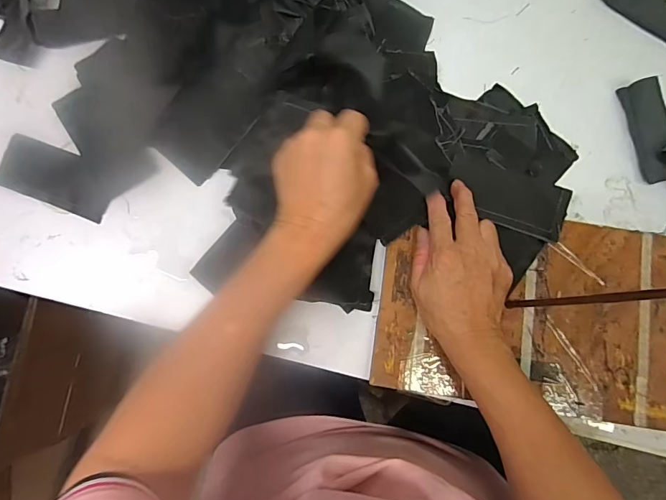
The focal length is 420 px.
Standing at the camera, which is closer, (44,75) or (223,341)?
(223,341)

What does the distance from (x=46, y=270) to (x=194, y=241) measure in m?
0.142

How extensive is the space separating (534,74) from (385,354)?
1.099 feet

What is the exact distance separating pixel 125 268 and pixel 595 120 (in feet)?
1.646

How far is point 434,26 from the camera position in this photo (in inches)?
17.34

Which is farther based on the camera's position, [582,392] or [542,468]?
[582,392]

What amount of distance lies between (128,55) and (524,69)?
0.416 m

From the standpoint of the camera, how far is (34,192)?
1.328 ft

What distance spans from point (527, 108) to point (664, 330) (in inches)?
9.69

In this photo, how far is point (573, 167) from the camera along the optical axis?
1.396 ft

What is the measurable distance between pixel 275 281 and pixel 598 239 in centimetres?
31.8

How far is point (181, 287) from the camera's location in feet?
1.310

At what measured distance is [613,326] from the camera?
392mm

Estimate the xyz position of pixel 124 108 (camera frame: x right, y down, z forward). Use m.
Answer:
(-0.210, -0.143, 0.409)

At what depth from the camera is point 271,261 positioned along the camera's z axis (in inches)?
11.71

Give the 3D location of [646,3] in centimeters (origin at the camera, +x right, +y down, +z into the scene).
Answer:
(34.2, -26.8, 43.4)

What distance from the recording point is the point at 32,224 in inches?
15.82

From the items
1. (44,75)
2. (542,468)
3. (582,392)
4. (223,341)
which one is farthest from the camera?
(44,75)

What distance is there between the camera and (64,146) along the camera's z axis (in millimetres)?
406

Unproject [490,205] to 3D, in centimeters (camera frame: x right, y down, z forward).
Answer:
(15.4, -4.5, 40.2)

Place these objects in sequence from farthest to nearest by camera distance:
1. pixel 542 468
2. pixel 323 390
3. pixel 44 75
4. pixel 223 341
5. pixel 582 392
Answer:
pixel 323 390 → pixel 44 75 → pixel 582 392 → pixel 542 468 → pixel 223 341

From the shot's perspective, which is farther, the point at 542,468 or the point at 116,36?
the point at 116,36

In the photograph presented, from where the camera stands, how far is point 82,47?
1.382ft
